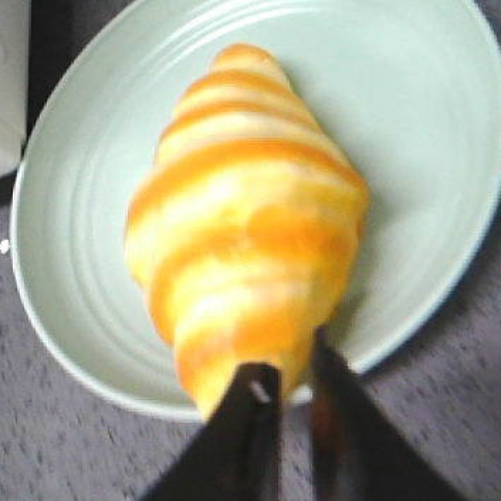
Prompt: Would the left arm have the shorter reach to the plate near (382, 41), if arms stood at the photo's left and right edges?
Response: No

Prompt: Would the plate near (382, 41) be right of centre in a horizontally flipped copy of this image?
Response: No

